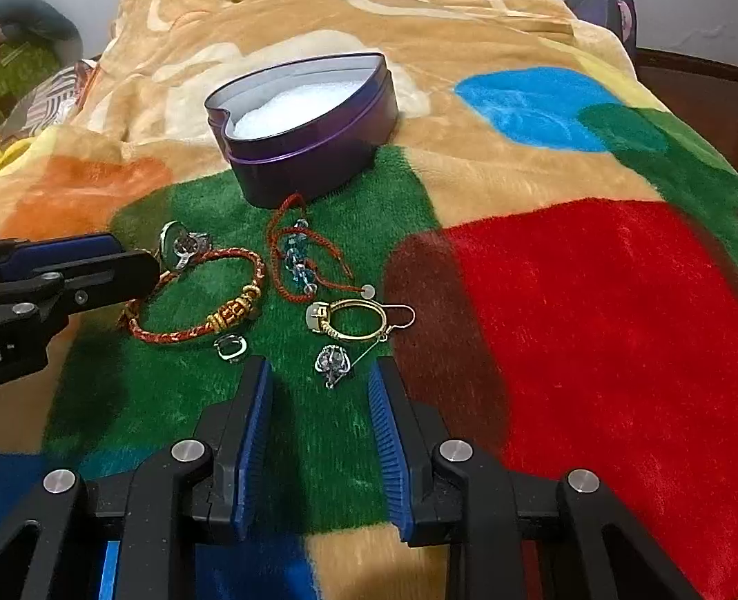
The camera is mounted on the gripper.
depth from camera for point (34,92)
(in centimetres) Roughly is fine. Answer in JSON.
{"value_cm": 85}
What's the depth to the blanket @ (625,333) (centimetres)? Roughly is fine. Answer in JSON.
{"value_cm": 12}
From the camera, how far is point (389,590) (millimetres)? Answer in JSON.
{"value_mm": 88}
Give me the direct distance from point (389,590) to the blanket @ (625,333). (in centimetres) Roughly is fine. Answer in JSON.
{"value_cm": 10}
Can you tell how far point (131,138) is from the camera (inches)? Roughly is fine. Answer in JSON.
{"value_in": 10}
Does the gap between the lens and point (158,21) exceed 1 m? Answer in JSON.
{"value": false}
